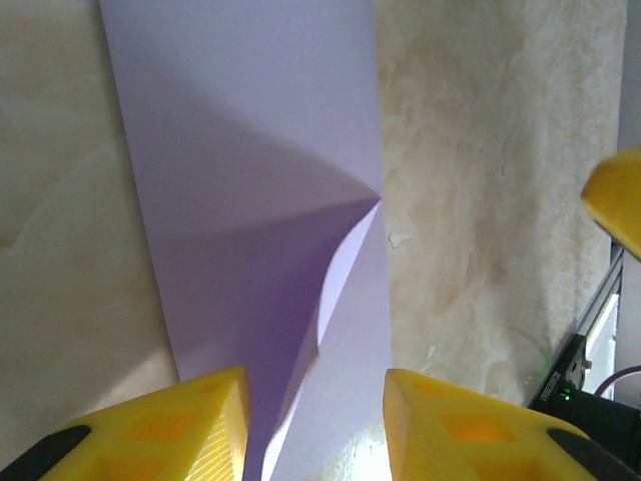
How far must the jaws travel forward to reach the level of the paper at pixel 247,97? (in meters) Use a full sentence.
The approach depth from the fingertips to the paper at pixel 247,97 is about 0.052 m.

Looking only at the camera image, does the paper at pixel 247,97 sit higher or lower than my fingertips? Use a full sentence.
In the camera image, the paper at pixel 247,97 appears higher than the fingertips.

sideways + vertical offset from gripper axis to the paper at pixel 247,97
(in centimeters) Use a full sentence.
It's 2.0 cm to the left and 6.0 cm up in the gripper's frame.

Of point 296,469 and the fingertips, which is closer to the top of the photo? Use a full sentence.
The fingertips are closer to the top edge than point 296,469.

